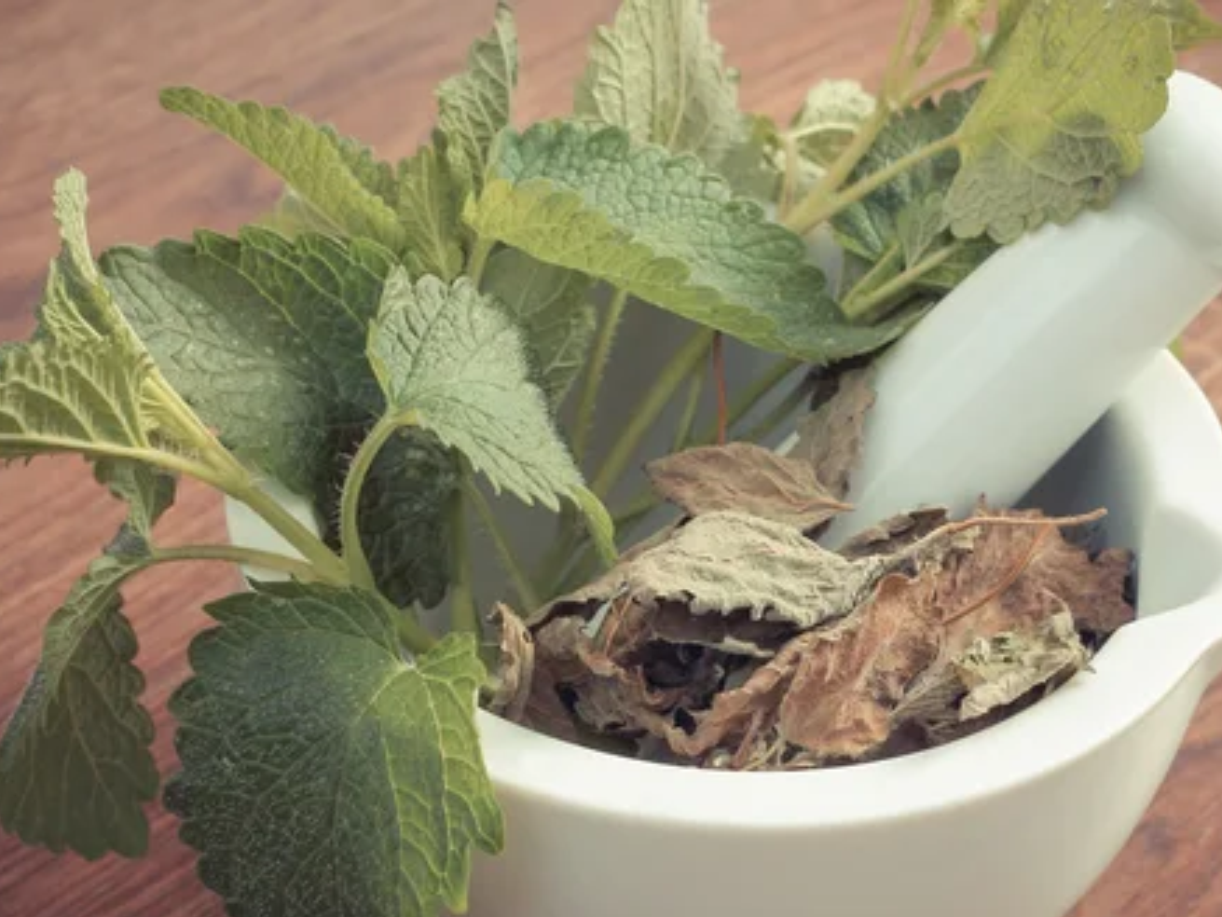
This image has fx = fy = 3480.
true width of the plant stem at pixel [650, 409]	0.3 cm.
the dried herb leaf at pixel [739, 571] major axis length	3.3 cm.
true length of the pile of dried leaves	7.3 cm.
